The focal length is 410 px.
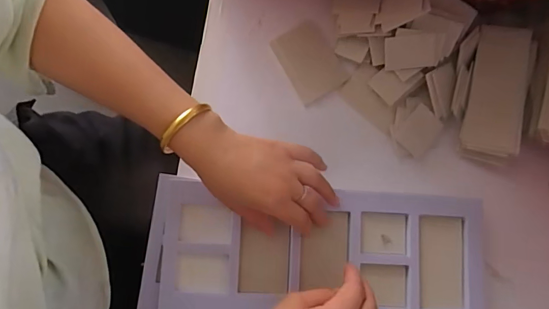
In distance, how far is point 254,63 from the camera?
0.489 m

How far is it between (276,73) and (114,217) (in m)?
0.247

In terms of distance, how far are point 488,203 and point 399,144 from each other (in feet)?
0.406

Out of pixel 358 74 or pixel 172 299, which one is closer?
pixel 172 299

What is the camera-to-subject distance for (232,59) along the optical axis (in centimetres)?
49.0

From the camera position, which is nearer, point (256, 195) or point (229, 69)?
point (256, 195)

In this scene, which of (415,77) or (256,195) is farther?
(415,77)

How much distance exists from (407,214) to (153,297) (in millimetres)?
289

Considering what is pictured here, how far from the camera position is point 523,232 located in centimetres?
49.1

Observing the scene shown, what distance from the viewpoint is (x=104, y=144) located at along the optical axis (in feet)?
1.566

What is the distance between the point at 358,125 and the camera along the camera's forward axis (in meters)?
0.482

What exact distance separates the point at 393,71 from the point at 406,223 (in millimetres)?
176

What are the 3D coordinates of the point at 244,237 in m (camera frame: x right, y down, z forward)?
(-0.032, 0.089, 0.432)

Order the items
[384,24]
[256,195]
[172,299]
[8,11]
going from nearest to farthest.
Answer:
[8,11] → [256,195] → [172,299] → [384,24]

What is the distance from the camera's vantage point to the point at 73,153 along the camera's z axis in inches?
18.10

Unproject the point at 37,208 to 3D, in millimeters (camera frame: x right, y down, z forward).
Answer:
(-194, 44, 326)

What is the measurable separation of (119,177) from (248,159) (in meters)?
0.174

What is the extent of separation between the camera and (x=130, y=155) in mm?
480

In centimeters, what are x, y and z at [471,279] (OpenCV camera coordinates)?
(21.9, 13.9, 45.8)

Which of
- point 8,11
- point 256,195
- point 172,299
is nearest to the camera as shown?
point 8,11

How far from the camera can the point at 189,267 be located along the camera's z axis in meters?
0.424

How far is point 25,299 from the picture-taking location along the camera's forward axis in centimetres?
29.1

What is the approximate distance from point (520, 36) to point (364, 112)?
19.2 cm
